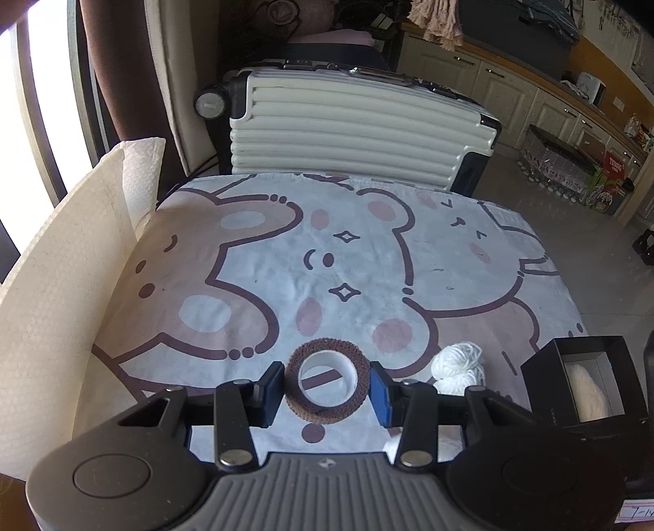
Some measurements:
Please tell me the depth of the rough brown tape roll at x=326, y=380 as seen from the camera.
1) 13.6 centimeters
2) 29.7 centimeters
2) 29.7 centimeters
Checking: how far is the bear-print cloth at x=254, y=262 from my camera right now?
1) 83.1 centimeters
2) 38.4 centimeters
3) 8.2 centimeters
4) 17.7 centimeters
2) 38.4 centimeters
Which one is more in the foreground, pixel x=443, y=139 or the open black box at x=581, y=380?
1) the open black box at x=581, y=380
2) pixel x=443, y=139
1) the open black box at x=581, y=380
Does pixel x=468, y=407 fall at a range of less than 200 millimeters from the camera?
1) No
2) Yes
2) Yes
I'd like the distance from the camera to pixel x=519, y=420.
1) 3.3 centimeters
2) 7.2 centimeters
2) 7.2 centimeters
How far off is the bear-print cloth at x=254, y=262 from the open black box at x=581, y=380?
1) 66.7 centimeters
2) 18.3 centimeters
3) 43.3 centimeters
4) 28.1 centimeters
3) 43.3 centimeters
